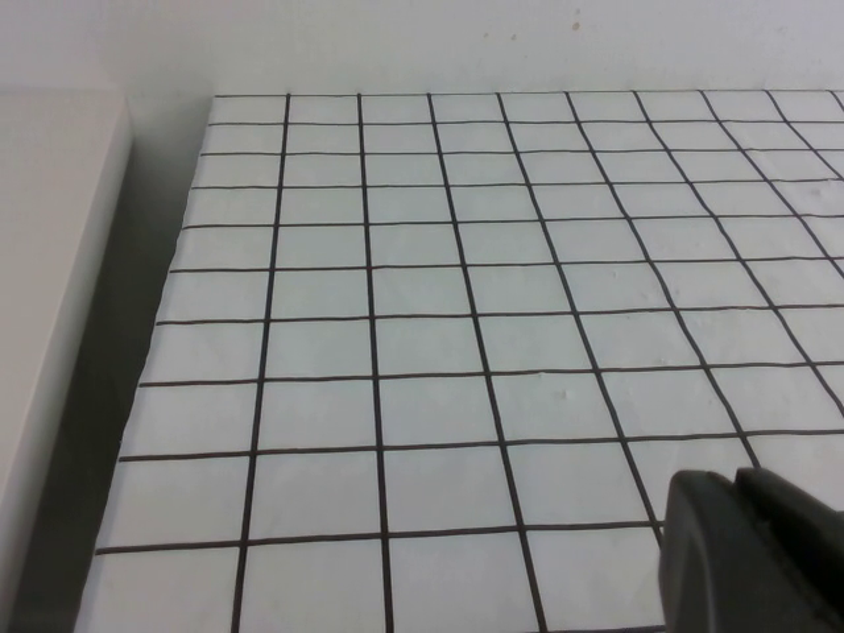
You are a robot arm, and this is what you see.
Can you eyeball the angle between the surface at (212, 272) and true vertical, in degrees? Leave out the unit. 90
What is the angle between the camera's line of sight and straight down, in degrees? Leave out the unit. 48
